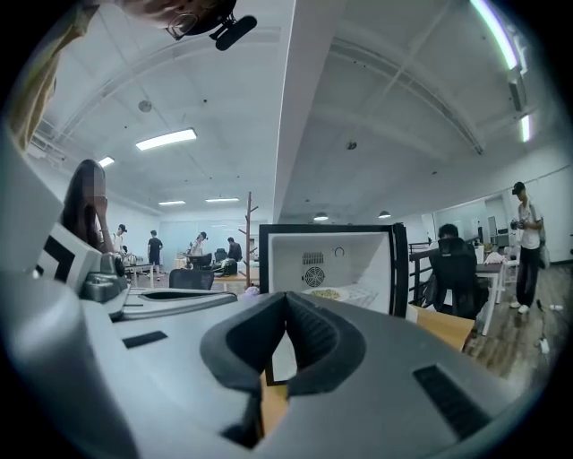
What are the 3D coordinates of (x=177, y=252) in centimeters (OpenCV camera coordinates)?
(-377.3, 85.7, 391.1)

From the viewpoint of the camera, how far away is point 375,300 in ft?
1.245

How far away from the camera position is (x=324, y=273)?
1.676 feet

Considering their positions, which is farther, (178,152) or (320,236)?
(178,152)

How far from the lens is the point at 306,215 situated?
5701 mm

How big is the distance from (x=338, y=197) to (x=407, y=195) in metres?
2.413

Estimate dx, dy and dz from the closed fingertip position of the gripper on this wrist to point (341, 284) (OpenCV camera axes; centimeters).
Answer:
(23.4, 18.2, 40.4)

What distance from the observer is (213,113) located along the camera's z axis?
1697 mm

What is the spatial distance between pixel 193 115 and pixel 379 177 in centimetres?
468.8

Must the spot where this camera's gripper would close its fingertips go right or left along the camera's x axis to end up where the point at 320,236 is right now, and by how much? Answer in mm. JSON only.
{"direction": "right", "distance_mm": 92}

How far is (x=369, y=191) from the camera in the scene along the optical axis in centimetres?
422.2

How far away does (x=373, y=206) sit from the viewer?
4.732 m

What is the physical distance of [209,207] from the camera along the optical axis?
15.499 feet

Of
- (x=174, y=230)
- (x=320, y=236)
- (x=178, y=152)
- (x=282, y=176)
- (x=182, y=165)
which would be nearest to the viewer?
(x=320, y=236)

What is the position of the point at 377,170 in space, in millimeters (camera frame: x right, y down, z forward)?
(2501, -1567, 3154)

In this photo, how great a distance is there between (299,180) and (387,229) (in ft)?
12.296

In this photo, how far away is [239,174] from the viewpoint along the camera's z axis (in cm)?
348.2

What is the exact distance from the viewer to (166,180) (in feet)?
10.731

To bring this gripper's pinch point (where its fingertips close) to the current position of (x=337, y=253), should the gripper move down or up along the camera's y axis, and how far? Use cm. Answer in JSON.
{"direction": "down", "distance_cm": 5.4}

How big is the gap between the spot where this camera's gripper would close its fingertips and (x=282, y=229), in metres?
0.215

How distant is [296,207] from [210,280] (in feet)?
14.366

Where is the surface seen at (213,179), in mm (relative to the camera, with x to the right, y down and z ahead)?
(-2166, -1422, 3607)

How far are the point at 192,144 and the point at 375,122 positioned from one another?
12.008ft

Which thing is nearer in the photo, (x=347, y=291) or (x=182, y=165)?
(x=347, y=291)

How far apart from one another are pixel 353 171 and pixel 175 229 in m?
6.132

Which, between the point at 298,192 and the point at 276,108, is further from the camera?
the point at 298,192

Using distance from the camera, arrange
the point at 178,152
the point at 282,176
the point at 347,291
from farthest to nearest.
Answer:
1. the point at 178,152
2. the point at 282,176
3. the point at 347,291
